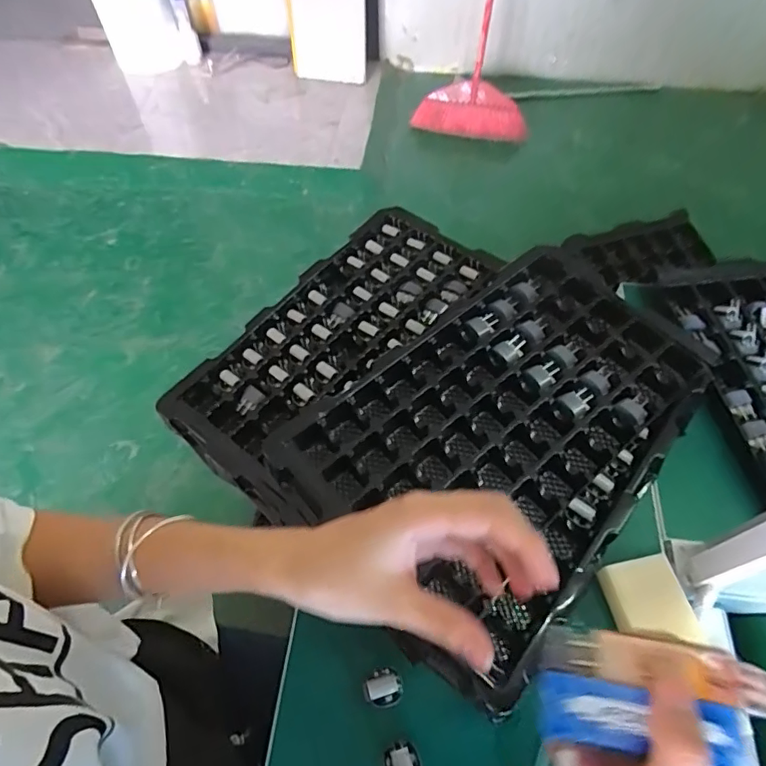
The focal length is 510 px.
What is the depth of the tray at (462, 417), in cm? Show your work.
Edges: (668, 330), (407, 651)
Actual size ≈ 36.1 cm
Apparent size = √((668 - 407)² + (651 - 330)²) = 414 px
Distance = focal length × actual size / apparent size = 510 × 36.1 / 414 = 44.5 cm
